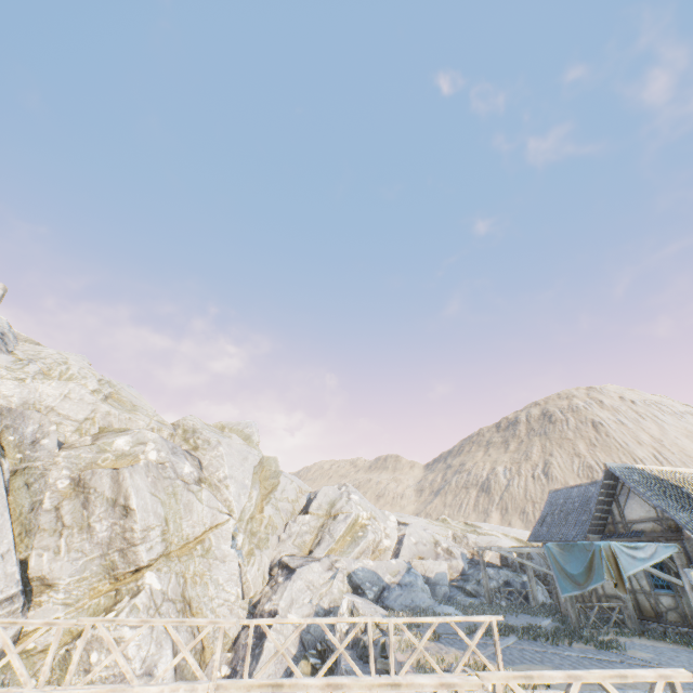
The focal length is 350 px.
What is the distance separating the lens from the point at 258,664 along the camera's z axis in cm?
1537

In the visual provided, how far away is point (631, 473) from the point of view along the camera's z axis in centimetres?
1587

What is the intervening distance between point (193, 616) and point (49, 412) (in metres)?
13.4

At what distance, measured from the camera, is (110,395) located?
964 inches

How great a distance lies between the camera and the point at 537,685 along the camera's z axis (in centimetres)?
810

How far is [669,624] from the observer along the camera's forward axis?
1346 cm

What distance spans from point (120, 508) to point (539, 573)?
87.0 ft

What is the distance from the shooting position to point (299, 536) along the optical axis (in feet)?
76.8

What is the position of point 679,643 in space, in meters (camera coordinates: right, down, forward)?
(11.76, 10.50, 12.24)

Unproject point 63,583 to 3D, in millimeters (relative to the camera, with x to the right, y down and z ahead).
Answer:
(-12456, 10408, 15242)

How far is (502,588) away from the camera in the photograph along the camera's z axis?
66.4ft

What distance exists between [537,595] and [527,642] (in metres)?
10.0

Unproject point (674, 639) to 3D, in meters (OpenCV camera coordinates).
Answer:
(12.05, 10.78, 12.75)

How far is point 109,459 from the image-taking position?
782 inches

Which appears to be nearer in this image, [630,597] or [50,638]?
[50,638]

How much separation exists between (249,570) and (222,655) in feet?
12.7

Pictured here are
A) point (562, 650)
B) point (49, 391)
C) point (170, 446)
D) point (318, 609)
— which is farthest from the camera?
point (170, 446)

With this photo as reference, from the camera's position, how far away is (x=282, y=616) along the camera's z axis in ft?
57.0

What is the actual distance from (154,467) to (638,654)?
22.9 meters

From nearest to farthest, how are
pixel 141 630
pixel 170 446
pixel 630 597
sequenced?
pixel 141 630 < pixel 630 597 < pixel 170 446

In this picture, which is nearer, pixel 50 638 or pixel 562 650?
pixel 562 650

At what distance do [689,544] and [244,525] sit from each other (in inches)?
861

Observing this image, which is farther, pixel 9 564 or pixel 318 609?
pixel 318 609
